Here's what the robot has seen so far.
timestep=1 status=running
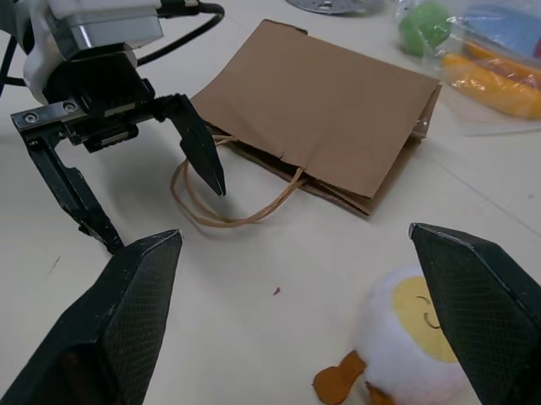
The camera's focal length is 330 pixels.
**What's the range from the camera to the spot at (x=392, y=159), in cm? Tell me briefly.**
28.0 centimeters.

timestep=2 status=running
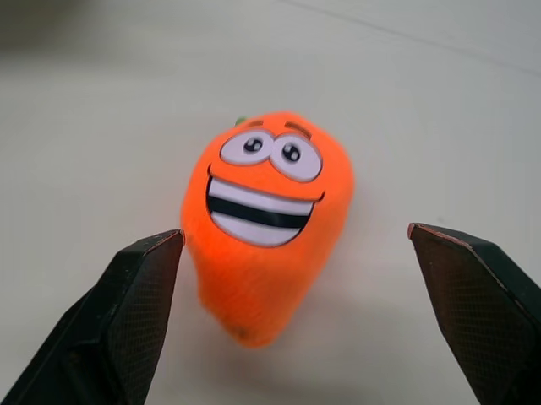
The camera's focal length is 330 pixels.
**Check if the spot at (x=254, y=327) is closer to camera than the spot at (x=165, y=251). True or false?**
False.

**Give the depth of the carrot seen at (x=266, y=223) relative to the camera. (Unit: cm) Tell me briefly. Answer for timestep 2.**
Looks like 12.2 centimeters.

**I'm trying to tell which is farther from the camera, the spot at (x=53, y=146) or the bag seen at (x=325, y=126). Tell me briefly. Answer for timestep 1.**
The bag seen at (x=325, y=126) is deeper.

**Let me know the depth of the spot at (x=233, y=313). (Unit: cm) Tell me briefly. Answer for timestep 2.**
About 11.3 centimeters from the camera.

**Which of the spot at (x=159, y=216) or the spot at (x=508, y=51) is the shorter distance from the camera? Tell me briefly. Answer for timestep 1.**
I'd say the spot at (x=159, y=216).

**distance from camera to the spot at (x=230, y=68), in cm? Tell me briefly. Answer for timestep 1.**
It's 34.1 centimeters away.

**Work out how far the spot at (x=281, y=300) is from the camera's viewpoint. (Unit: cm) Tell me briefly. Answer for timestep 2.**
Depth: 11.7 centimeters.

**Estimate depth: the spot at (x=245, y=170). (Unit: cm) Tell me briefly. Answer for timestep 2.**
13.0 centimeters.

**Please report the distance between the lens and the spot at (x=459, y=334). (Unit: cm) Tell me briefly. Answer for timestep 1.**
Its depth is about 7.8 centimeters.

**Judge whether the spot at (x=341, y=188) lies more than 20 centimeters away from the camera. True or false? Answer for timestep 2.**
False.

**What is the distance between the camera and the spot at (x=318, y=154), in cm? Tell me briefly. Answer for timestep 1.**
Roughly 28.7 centimeters from the viewpoint.

